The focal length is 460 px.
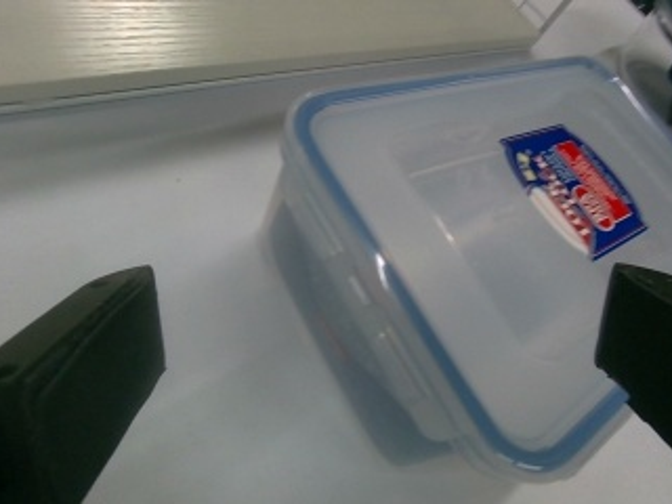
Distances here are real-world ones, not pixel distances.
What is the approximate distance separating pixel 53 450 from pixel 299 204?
84mm

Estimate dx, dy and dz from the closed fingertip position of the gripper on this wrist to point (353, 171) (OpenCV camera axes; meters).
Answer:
(-0.004, -0.030, 0.015)

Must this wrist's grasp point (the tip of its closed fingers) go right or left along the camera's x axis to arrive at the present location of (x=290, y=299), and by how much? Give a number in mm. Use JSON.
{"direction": "left", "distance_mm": 27}

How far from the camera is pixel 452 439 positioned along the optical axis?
11.0cm

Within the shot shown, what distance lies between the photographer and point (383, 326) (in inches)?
4.59

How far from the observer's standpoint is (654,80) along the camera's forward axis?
404 mm

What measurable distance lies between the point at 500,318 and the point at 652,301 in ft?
0.173

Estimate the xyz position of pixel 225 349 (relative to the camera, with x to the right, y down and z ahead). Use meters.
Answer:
(-0.039, 0.035, 0.162)

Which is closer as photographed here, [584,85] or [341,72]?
[584,85]

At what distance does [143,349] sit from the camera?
87 mm

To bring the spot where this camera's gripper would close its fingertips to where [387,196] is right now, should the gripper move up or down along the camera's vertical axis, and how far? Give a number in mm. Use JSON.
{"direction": "up", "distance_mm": 23}

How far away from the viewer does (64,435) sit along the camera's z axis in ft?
0.207

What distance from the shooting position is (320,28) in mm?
251

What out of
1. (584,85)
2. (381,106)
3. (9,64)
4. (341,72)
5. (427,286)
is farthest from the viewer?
(341,72)

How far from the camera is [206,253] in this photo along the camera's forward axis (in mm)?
176

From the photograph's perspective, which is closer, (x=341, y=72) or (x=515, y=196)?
(x=515, y=196)

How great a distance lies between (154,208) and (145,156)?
0.083 ft

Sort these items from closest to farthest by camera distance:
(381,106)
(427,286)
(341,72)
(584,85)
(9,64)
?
(427,286) → (381,106) → (9,64) → (584,85) → (341,72)

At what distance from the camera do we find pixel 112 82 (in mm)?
186

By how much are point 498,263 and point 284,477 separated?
0.318ft

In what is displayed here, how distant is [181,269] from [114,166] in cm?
5.1

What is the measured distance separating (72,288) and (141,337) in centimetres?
8.4

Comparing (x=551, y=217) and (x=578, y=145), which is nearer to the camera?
(x=551, y=217)

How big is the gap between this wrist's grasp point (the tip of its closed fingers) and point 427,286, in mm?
15

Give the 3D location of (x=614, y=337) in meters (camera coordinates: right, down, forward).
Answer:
(0.050, 0.015, 0.081)

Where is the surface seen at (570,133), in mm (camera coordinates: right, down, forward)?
(93, -47, 181)

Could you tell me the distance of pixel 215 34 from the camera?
219 millimetres
